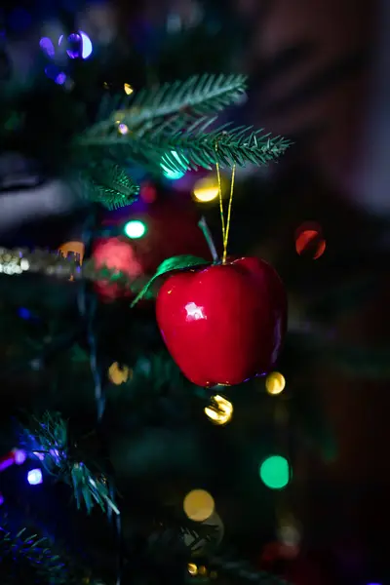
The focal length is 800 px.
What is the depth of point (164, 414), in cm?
40.7
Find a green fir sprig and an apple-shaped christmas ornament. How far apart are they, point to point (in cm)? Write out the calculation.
Green fir sprig: at (178, 130), depth: about 29.6 cm
Apple-shaped christmas ornament: at (220, 314), depth: about 29.6 cm
Gap in the image plane: about 7.0 cm
Depth gap = 29.6 - 29.6 = 0.0 cm
Distance = sqrt(gap in the image plane^2 + depth gap^2) = sqrt(7.0^2 + 0.0^2) = 7.0 cm
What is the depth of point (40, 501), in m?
0.34
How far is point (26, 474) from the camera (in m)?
0.34
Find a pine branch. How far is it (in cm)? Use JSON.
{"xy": [189, 145], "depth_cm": 29.0}
